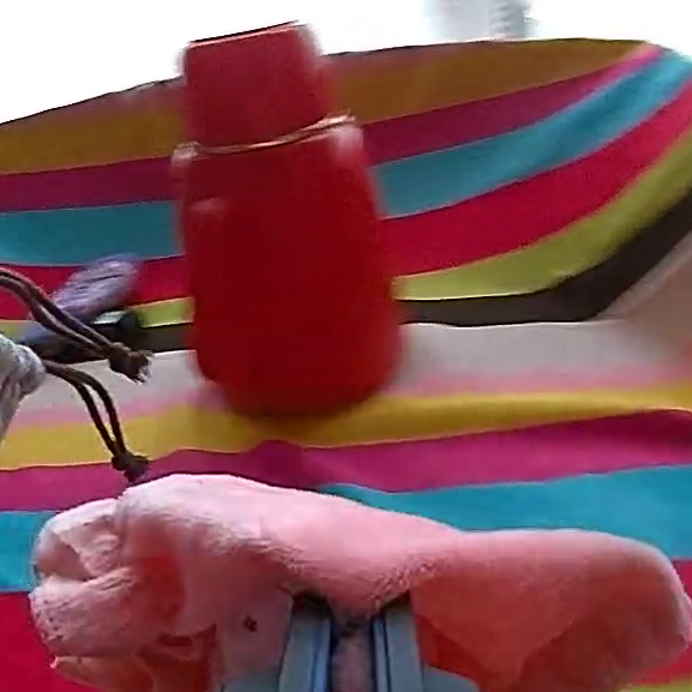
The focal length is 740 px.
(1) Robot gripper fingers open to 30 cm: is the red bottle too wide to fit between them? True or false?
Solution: False.
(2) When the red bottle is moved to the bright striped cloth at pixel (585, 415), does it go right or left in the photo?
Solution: Right.
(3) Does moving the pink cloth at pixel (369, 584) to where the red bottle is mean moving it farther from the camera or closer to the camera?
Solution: Farther.
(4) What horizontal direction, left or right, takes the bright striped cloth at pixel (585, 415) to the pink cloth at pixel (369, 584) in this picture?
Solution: Left.
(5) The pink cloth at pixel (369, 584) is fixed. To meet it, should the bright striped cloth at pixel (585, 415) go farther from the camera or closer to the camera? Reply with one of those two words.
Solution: Closer.
